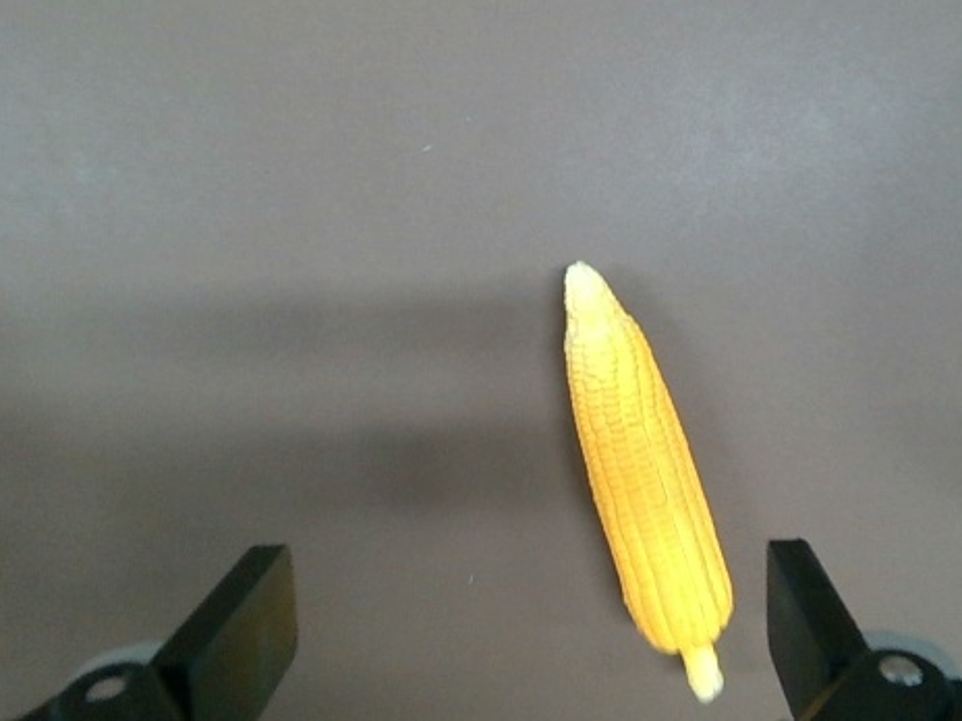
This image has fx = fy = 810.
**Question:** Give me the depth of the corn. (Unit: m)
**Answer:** The depth of the corn is 0.335 m.

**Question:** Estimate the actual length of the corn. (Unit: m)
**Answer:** Measured along its longest side, the corn is about 0.205 m.

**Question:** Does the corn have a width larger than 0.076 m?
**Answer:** No.

